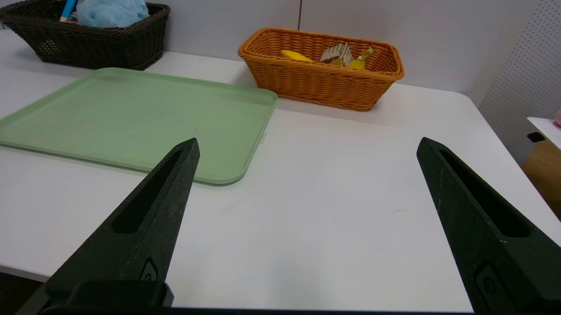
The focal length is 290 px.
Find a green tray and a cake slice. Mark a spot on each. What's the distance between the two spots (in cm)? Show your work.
Green tray: at (131, 118), depth ≈ 45.9 cm
Cake slice: at (335, 54), depth ≈ 55.7 cm
Difference in the image plane ≈ 37.5 cm
Depth difference = 55.7 - 45.9 = 9.8 cm
Total distance = √(difference in the image plane² + depth difference²) = √(37.5² + 9.8²) = 38.8 cm
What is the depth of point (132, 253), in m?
0.071
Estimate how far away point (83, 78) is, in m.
0.544
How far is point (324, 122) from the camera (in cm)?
50.0
